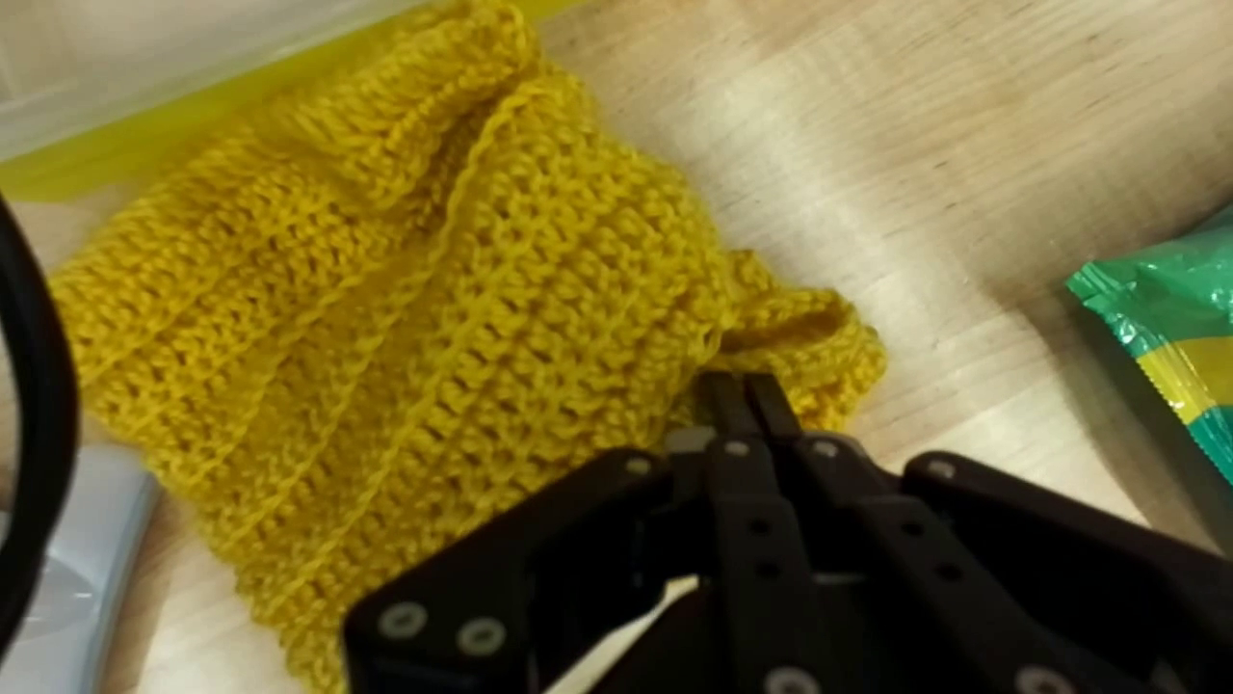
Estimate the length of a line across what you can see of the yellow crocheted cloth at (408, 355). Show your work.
Physical size: about 15.9 cm
Edge pixels: (180, 498), (684, 182)
Apparent size = sqrt((684 - 180)^2 + (498 - 182)^2) = 595 px
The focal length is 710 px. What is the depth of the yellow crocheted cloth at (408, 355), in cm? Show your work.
Depth = focal length * physical size / apparent size = 710 * 15.9 / 595 = 19.0 cm
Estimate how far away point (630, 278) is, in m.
0.17
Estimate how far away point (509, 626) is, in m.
0.09
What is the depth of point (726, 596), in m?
0.08
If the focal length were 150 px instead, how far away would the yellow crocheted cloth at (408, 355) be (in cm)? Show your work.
Depth = focal length * physical size / apparent size = 150 * 15.9 / 595 = 4.0 cm
